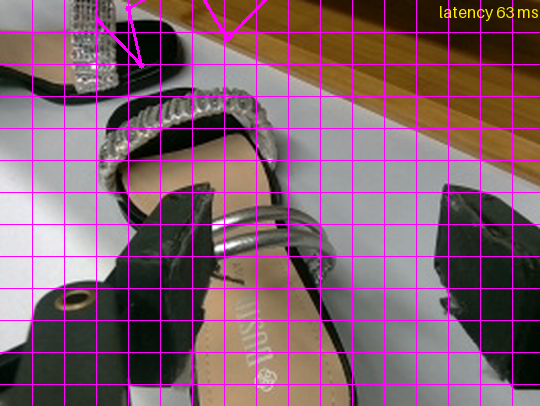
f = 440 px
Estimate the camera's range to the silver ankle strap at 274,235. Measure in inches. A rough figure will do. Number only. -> 5
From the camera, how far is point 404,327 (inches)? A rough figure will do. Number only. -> 8
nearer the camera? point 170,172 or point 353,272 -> point 353,272
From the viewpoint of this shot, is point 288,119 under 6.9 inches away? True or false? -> False
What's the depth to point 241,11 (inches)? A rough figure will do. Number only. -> 15
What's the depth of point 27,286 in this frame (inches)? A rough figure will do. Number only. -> 9
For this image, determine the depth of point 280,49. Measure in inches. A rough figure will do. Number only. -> 13
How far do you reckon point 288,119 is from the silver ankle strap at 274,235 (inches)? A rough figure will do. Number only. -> 7
